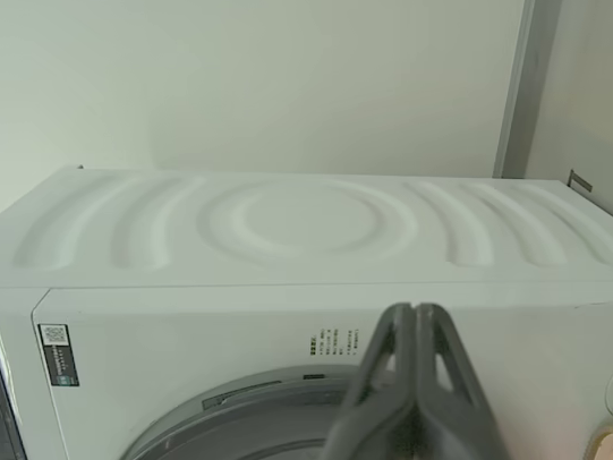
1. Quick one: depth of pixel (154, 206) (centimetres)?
Roughly 71.2 centimeters.
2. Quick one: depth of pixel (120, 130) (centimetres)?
Roughly 101.9 centimeters.
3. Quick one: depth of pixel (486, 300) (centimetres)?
Roughly 49.6 centimeters.
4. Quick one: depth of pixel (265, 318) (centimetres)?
Roughly 48.4 centimeters.
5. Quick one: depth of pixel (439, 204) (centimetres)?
Roughly 75.4 centimeters.
